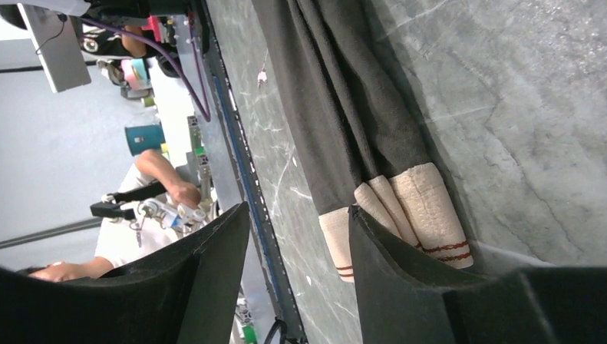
The spot at pixel column 143, row 92 lies at roughly 302 centimeters from the camera.
The spot at pixel column 256, row 303 sits 64 centimeters from the camera.
In this photo, of the spot at pixel column 175, row 281 and the spot at pixel column 89, row 227, the more distant one is the spot at pixel column 89, row 227.
Comparing the spot at pixel column 130, row 78 with the spot at pixel column 252, row 160, the nearer to the camera is the spot at pixel column 252, row 160.
The z-distance from the camera to the spot at pixel column 156, row 121 is 299 centimeters.
The spot at pixel column 89, row 227 lies at a distance from the spot at pixel column 252, row 160 of about 295 centimeters.
